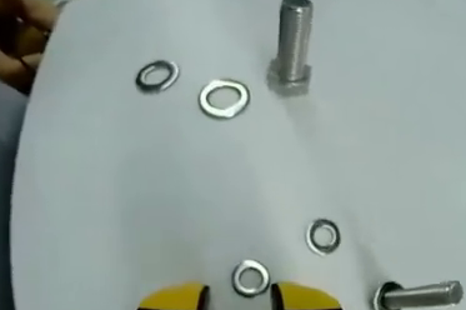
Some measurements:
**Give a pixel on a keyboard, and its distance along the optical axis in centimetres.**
no keyboard visible

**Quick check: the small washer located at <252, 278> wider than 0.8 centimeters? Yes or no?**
yes

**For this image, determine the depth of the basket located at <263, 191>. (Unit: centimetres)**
not visible

